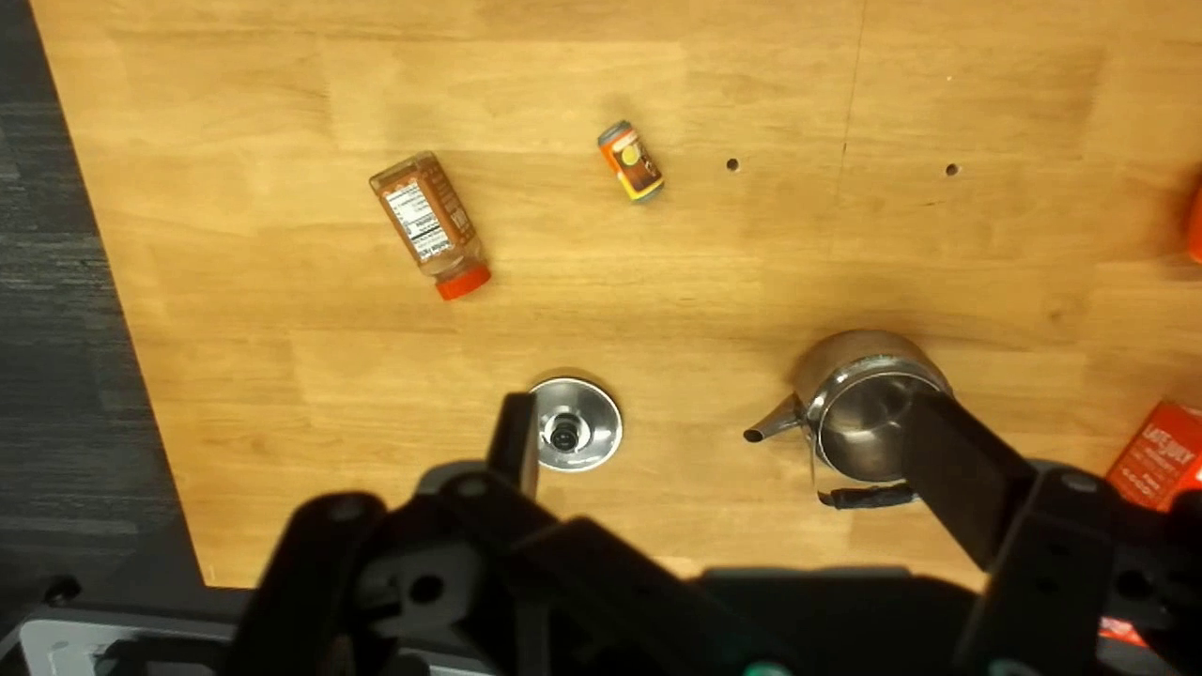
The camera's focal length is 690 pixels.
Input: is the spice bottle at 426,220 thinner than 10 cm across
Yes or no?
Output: yes
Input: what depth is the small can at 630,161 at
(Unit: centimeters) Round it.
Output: 49 cm
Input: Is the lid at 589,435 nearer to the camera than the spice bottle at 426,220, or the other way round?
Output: the spice bottle
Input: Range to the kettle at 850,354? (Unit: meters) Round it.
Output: 0.52 m
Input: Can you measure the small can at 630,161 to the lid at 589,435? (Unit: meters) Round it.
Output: 0.24 m
